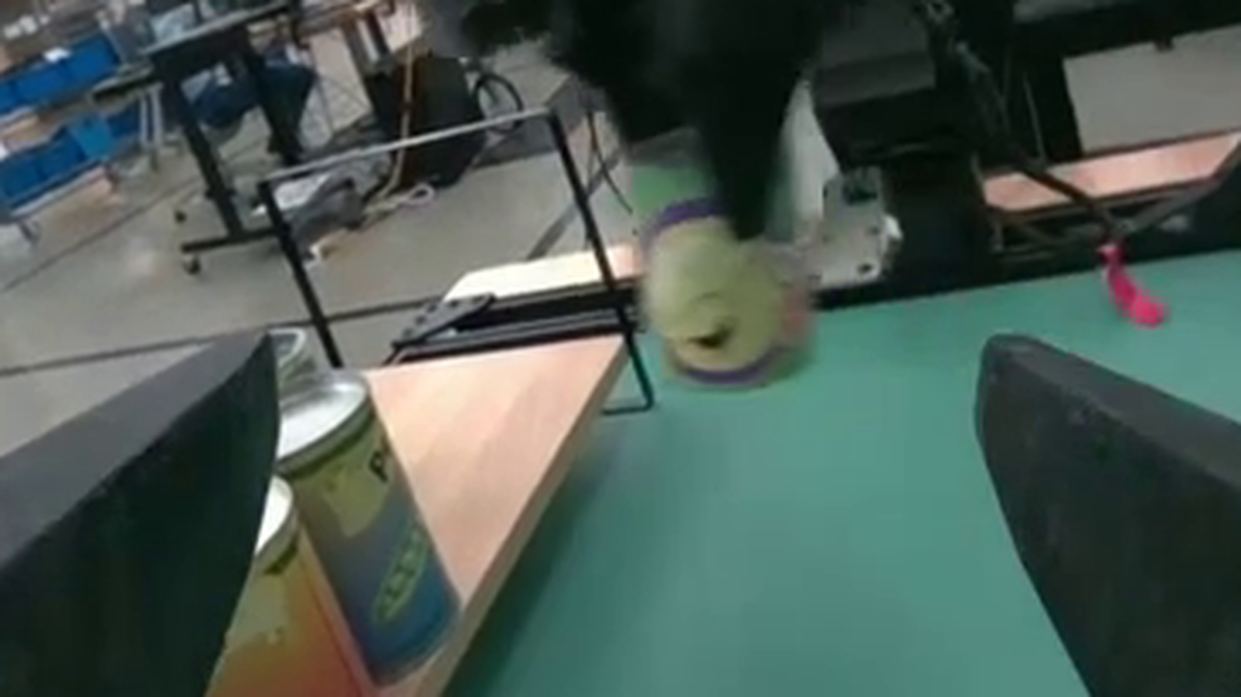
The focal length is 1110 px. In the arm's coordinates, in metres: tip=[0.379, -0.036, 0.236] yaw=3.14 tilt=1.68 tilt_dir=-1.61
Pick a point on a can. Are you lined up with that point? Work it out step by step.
Can: at (355, 501)
Going straight down, the gripper lands: below the picture
Offset right in the picture ≈ -0.111 m
Offset up in the picture ≈ 0.243 m
Picture right, in the arm's axes = (cos(yaw), sin(yaw)) = (cos(3.14), sin(3.14)) = (-1.000, 0.002)
Picture up, in the arm's axes = (-sin(yaw), cos(yaw)) = (-0.002, -1.000)
Move = offset right * picture right + offset up * picture up = -0.111 * (-1.000, 0.002) + 0.243 * (-0.002, -1.000) = (0.111, -0.243) m
Goal = tip + move = (0.379, -0.036) + (0.111, -0.243) = (0.490, -0.279) m
Length of the move = sqrt(0.111^2 + (-0.243)^2) = 0.267 m
Lined up (within 0.02 m)? 0.267 >= 0.02, so no
